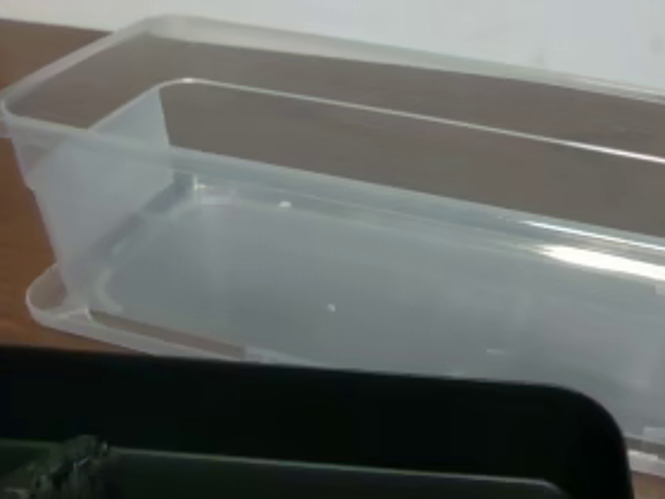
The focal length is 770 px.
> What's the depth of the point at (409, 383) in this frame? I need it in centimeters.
I'd estimate 27.7 centimeters.
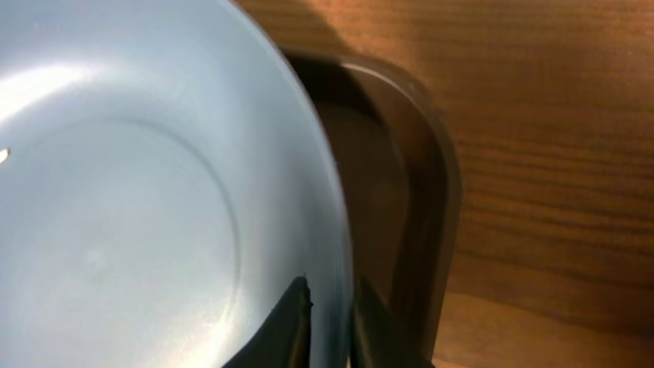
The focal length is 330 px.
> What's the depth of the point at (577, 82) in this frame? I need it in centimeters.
I'd estimate 13.2 centimeters.
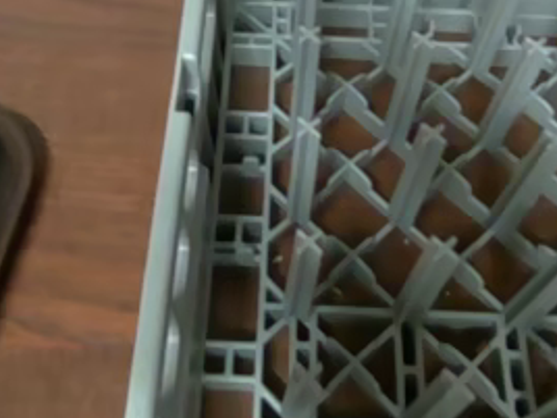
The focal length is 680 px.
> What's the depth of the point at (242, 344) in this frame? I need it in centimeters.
I'd estimate 31.4 centimeters.
